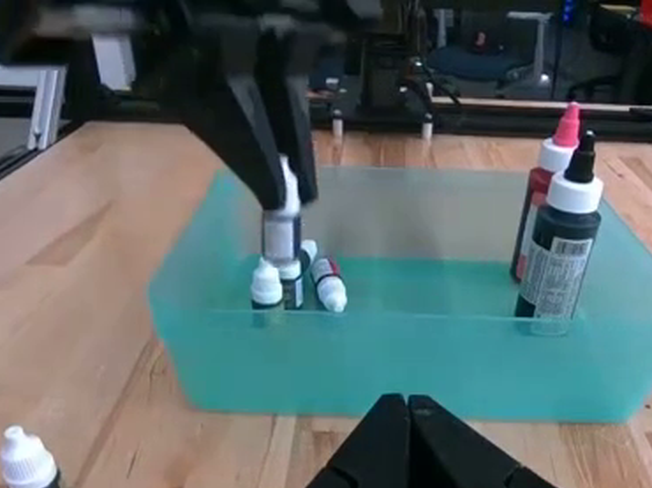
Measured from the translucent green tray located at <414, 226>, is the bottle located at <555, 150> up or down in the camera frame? up
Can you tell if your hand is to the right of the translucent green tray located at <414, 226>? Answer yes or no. no
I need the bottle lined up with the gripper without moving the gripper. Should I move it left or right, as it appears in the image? left
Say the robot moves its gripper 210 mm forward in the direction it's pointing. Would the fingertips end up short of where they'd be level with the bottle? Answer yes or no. yes
